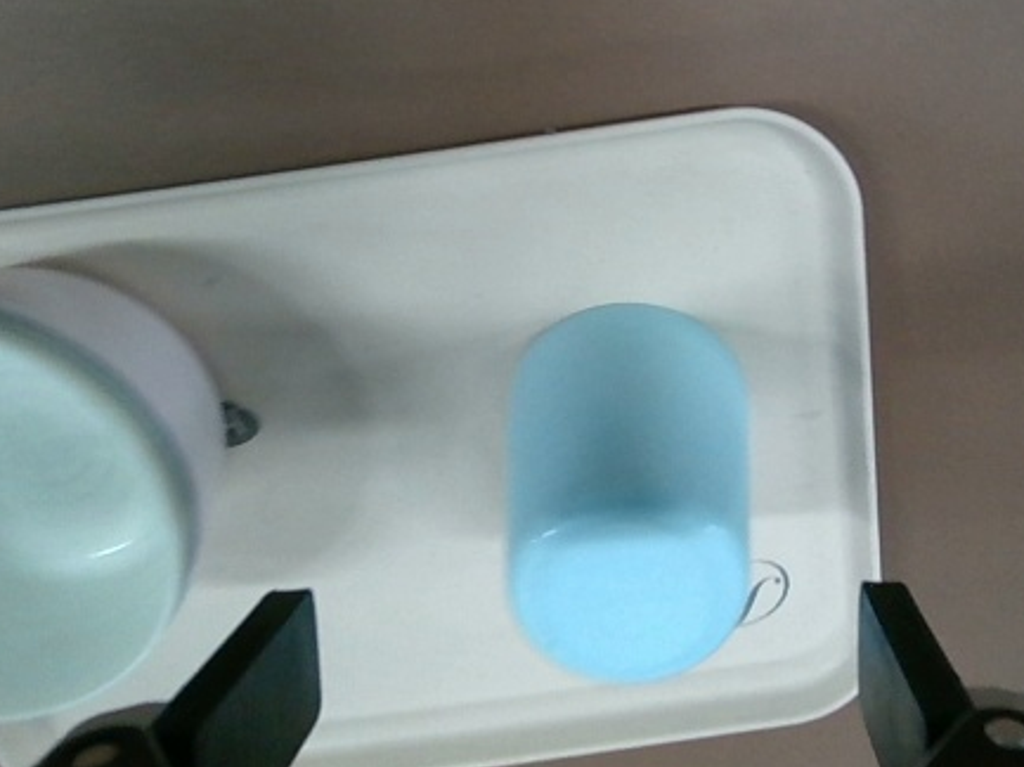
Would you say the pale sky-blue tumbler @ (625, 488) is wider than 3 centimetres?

yes

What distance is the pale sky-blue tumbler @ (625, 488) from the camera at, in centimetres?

The depth is 19.9 centimetres.

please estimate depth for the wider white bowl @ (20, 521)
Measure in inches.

The wider white bowl @ (20, 521) sits about 10.8 inches away.

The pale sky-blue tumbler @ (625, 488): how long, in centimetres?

close to 10.1 centimetres

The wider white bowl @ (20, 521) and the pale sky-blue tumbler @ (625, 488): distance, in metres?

approx 0.201 metres

